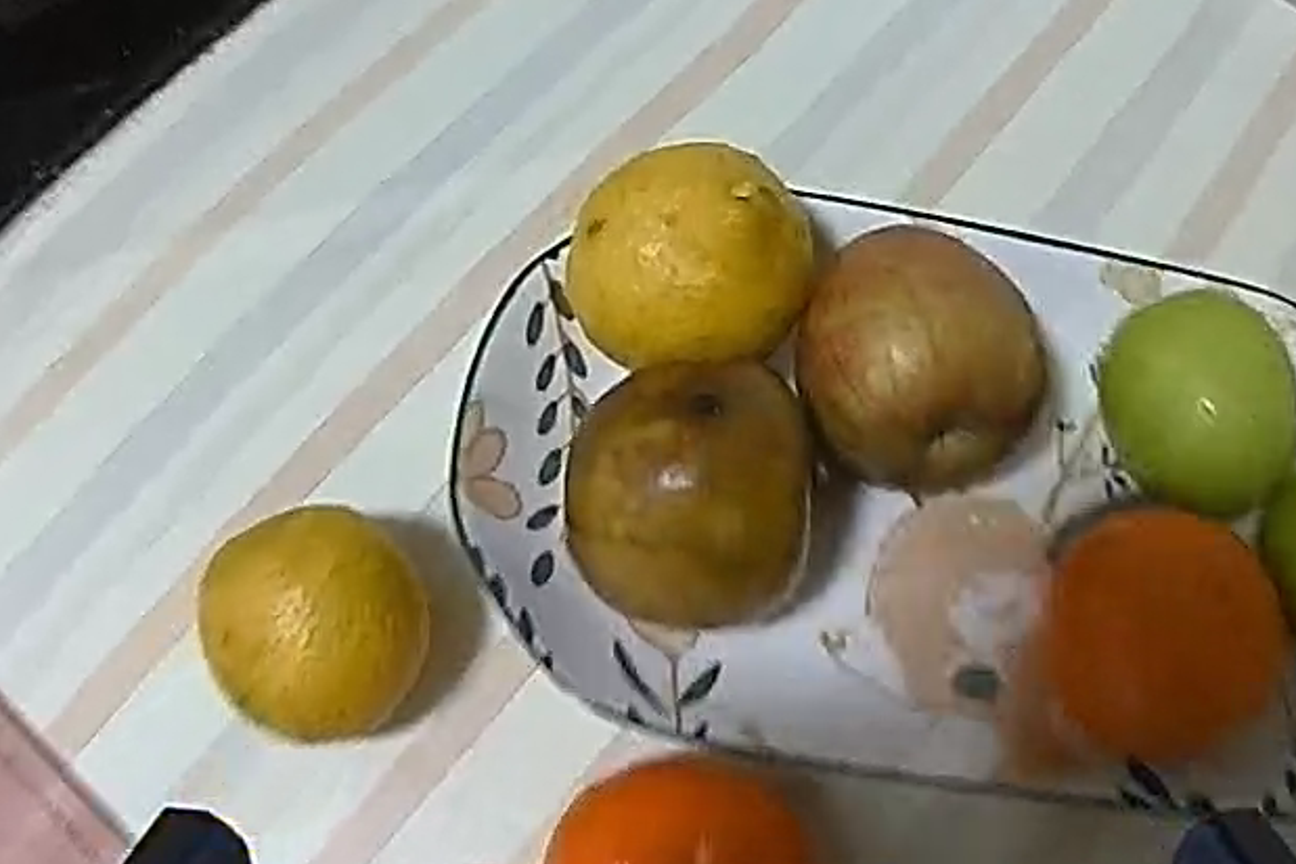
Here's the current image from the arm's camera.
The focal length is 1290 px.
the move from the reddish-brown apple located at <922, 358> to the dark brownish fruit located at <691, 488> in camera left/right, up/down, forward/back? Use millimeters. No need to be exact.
left 54 millimetres, down 30 millimetres and back 20 millimetres

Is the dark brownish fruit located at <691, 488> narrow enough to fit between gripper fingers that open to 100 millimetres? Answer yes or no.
yes

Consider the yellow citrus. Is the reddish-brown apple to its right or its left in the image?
right

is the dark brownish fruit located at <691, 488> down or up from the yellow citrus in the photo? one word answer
down

